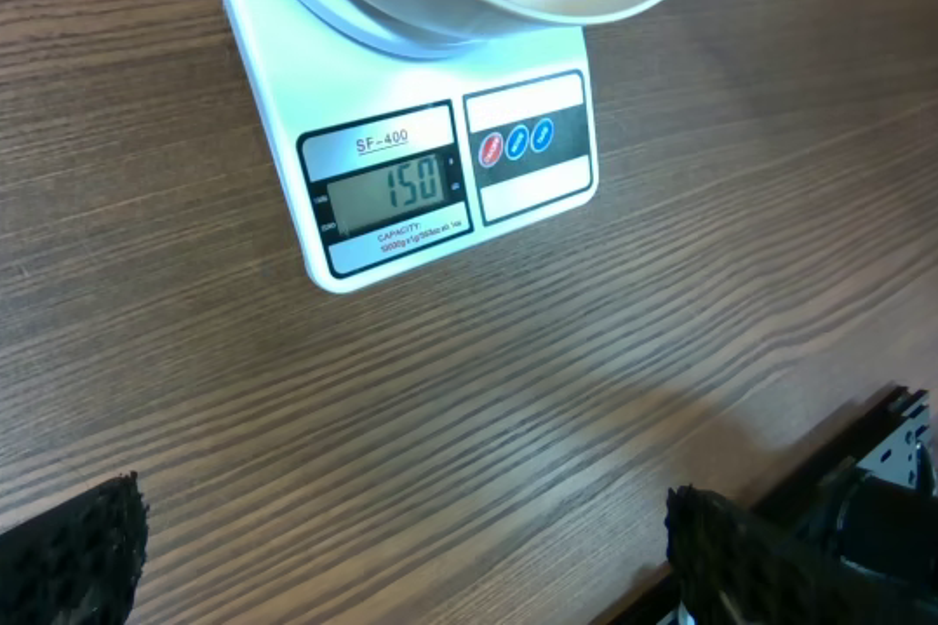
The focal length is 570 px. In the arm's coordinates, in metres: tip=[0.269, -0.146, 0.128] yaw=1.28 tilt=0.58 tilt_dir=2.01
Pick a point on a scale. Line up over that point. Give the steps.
Scale: pixel (437, 145)
Where the gripper would land: (260, 371)
Gap right in the picture ≈ 0.066 m
Gap up in the picture ≈ 0.090 m
Picture right, in the arm's axes = (cos(yaw), sin(yaw)) = (cos(1.28), sin(1.28)) = (0.287, 0.958)
Picture up, in the arm's axes = (-sin(yaw), cos(yaw)) = (-0.958, 0.287)
Move = gap right × picture right + gap up × picture up = 0.066 × (0.287, 0.958) + 0.090 × (-0.958, 0.287) = (-0.067, 0.089) m
Target = tip + move = (0.269, -0.146) + (-0.067, 0.089) = (0.202, -0.057) m
Length of the move = √((-0.067)² + 0.089²) = 0.111 m
Lined up to begin with (within 0.02 m)? 0.111 ≥ 0.02, so no
